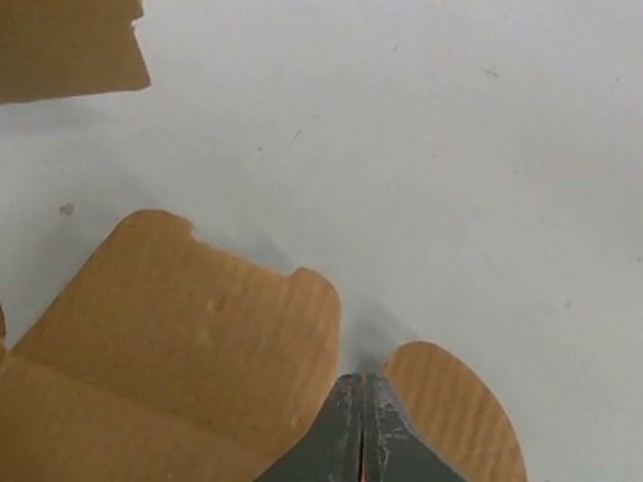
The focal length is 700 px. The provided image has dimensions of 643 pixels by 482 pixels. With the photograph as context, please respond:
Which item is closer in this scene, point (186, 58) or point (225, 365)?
point (225, 365)

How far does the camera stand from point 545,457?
0.562 ft

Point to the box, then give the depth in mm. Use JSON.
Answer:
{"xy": [467, 418], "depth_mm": 174}

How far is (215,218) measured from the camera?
7.95 inches

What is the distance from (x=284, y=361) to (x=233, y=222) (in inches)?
1.78

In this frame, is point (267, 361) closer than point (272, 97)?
Yes

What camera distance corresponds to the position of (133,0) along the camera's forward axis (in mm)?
172

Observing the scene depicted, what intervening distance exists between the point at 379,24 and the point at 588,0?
0.079 metres

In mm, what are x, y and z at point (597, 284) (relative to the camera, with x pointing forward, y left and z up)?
(194, -81, -13)

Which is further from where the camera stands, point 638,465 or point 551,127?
point 551,127

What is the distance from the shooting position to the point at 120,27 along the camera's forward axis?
0.588 feet

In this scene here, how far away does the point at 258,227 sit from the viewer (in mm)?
201

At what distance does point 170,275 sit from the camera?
0.193 metres

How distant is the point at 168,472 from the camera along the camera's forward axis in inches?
6.64

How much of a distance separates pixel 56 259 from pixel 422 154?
11.2 cm

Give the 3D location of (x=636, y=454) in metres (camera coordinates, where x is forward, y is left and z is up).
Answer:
(0.172, -0.084, -0.057)

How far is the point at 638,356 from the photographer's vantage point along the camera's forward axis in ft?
0.604

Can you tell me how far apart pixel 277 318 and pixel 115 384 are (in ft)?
0.148
